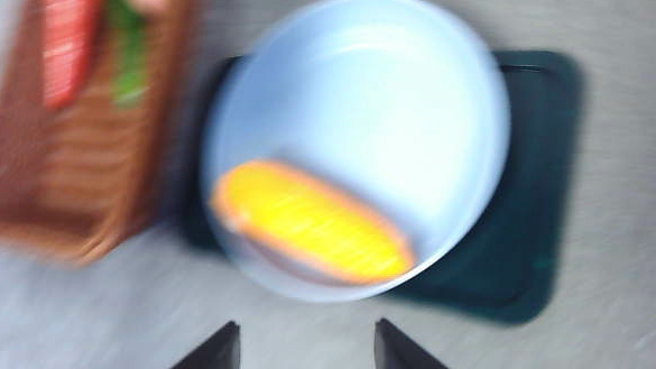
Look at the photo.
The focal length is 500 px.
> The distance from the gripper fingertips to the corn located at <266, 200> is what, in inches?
roughly 7.6 in
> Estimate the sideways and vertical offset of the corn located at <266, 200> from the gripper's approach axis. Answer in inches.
1.0 in to the left; 1.3 in down
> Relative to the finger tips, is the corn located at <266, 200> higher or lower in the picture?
higher
